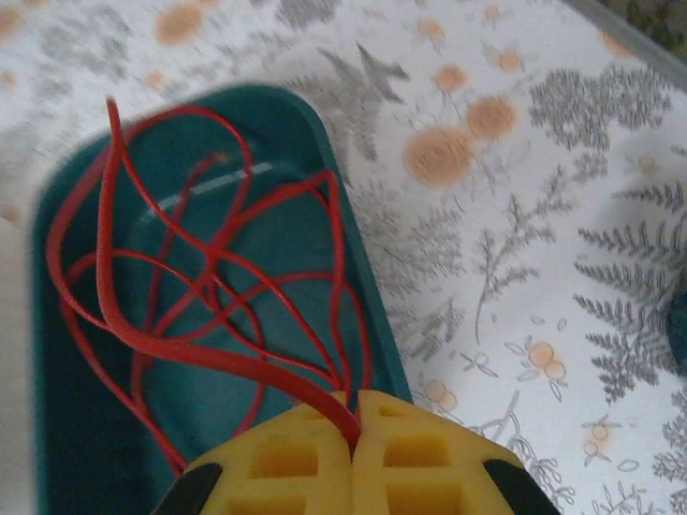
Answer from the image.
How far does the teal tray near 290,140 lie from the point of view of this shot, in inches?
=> ~9.4 inches.
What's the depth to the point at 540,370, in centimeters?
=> ~21.4 centimeters.
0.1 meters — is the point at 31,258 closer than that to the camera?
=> No.
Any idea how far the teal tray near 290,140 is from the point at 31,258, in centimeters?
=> ~14.9 centimeters.
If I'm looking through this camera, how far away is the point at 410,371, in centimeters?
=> ~22.5 centimeters.
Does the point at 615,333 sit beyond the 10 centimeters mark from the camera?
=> Yes.
